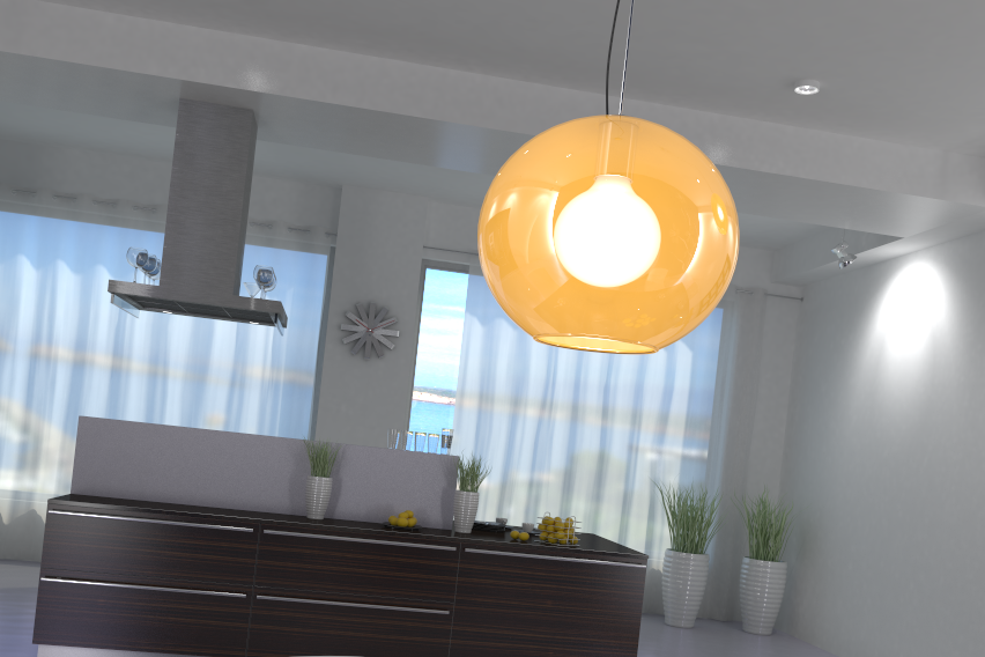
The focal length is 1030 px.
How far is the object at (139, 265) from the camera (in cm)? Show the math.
Edge pixels: (136, 247), (136, 282)
Real size ≈ 20.8 cm
Apparent size = 282 - 247 = 35 px
Distance from the camera = focal length * real size / apparent size = 1030 * 20.8 / 35 = 612.1 cm
